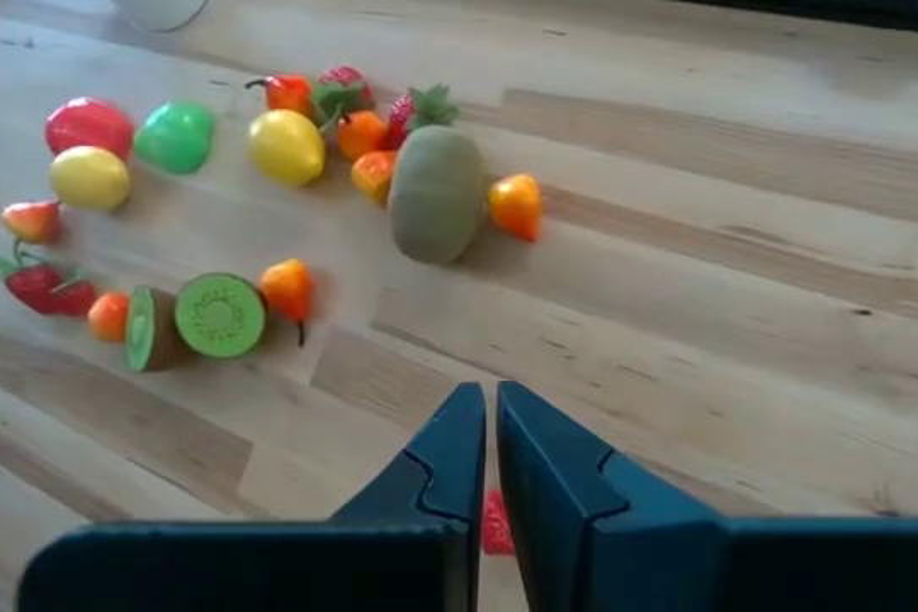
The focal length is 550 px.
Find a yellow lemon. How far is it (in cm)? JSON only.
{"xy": [87, 172], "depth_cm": 35.5}
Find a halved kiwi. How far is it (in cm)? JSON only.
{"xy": [220, 305], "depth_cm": 30.7}
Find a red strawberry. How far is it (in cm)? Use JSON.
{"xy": [495, 538], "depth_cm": 27.0}
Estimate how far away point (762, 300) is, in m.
0.26
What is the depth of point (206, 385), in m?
0.34
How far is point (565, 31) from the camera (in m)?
0.32
